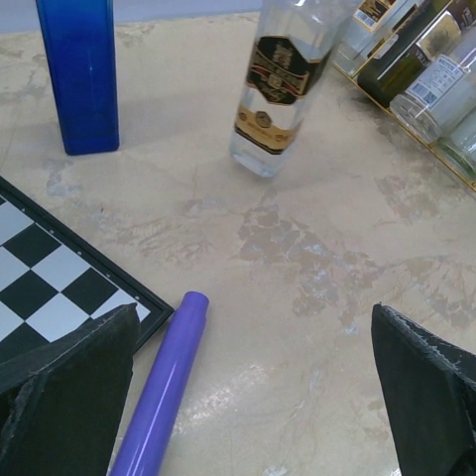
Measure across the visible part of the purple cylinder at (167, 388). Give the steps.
Physical size ≈ 3.1 cm
Edge pixels: (146, 380), (182, 394)
Size in pixels = √((182 - 146)² + (394 - 380)²) = 39 px
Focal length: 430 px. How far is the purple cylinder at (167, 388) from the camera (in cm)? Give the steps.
Distance = focal length · physical size / size in pixels = 430 · 3.1 / 39 = 34.2 cm
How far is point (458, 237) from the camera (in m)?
0.564
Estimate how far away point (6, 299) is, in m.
0.353
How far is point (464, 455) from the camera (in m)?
0.080
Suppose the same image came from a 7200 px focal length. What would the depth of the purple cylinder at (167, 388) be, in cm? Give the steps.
Distance = focal length · physical size / size in pixels = 7200 · 3.1 / 39 = 572.3 cm
